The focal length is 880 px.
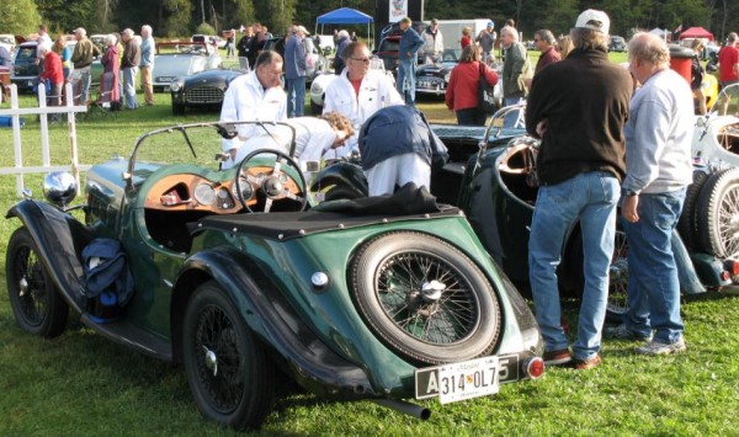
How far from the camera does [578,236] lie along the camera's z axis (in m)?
5.84

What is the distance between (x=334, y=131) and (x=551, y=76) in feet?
7.54

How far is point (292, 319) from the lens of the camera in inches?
150

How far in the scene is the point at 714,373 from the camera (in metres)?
4.91

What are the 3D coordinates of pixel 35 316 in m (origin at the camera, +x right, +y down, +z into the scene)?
(-2.17, 0.64, 5.74)

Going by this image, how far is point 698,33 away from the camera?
54.7 metres

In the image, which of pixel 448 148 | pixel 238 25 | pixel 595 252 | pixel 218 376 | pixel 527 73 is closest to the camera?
pixel 218 376

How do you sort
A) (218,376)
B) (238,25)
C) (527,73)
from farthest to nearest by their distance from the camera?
(238,25) → (527,73) → (218,376)

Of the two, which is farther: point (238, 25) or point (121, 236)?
point (238, 25)

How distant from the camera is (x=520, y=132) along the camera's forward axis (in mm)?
7121

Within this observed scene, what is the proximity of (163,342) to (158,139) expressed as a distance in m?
1.44

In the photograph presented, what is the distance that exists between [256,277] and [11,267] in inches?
104

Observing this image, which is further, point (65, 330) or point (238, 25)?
point (238, 25)

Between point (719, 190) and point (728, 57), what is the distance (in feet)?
39.3

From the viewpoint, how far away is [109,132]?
16188 mm

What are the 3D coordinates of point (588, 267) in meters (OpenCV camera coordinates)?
(1.22, 0.28, 4.94)

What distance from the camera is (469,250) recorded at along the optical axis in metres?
4.31

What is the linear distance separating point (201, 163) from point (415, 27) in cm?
1922

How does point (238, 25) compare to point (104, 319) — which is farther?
point (238, 25)

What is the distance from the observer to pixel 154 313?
4.84 m

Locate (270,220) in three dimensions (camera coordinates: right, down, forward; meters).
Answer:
(-0.49, 0.01, 4.33)

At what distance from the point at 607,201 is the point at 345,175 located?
2.68 meters

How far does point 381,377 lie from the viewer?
358 cm
